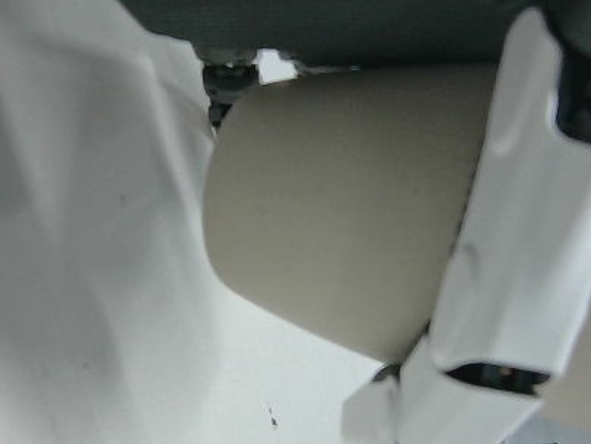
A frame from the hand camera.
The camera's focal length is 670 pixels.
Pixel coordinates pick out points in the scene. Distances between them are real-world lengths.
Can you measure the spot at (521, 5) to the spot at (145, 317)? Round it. 14 centimeters
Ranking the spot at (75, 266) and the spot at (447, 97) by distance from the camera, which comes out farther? the spot at (75, 266)
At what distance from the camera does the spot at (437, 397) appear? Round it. 9 centimeters
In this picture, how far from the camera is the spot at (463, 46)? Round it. 10 centimeters
